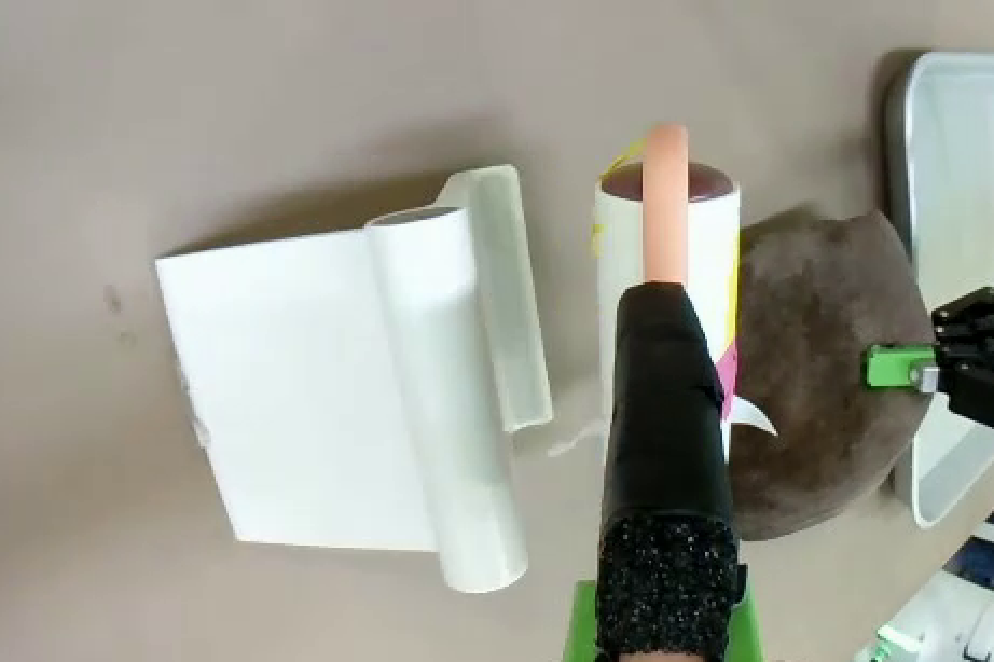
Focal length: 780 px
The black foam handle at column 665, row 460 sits twelve centimetres from the camera.
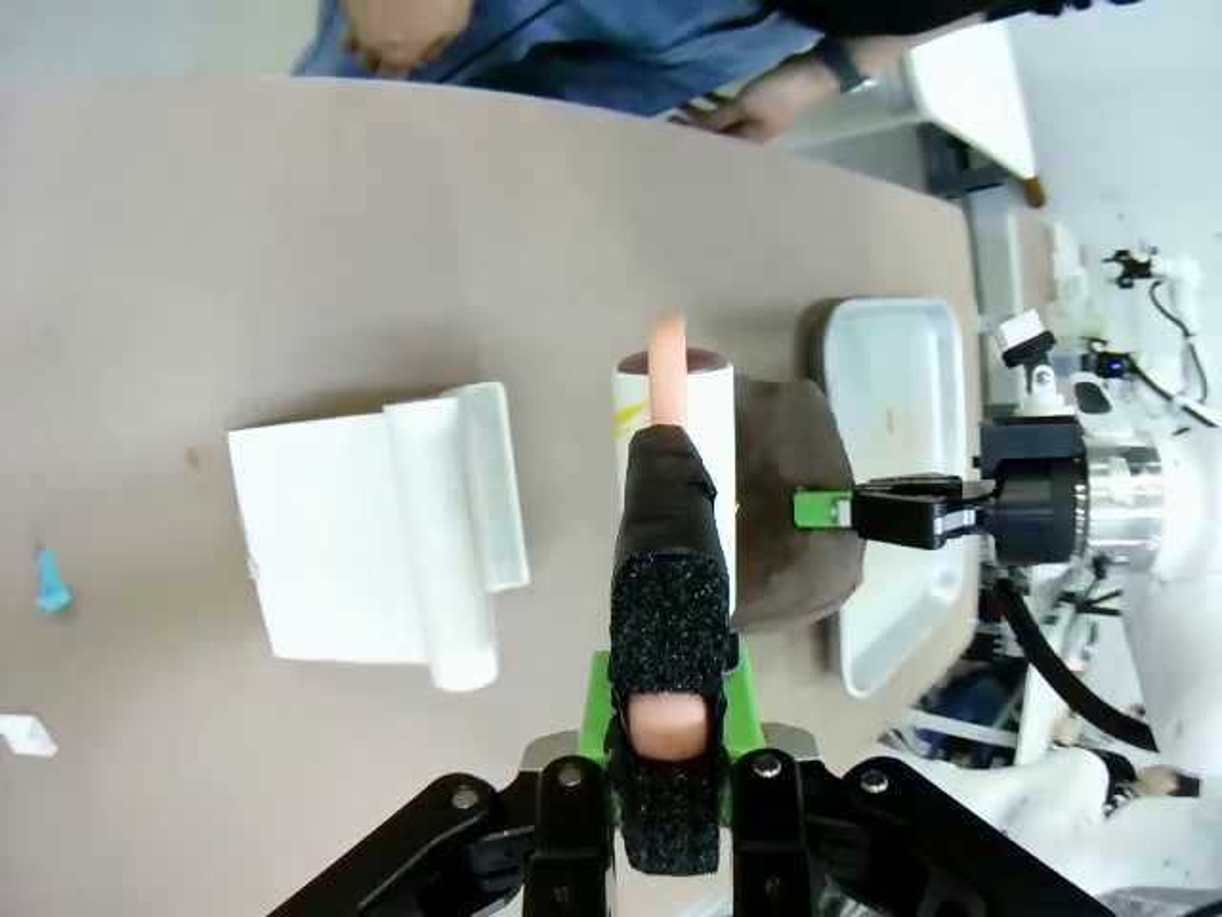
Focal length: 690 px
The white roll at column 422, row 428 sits twenty-three centimetres from the camera.
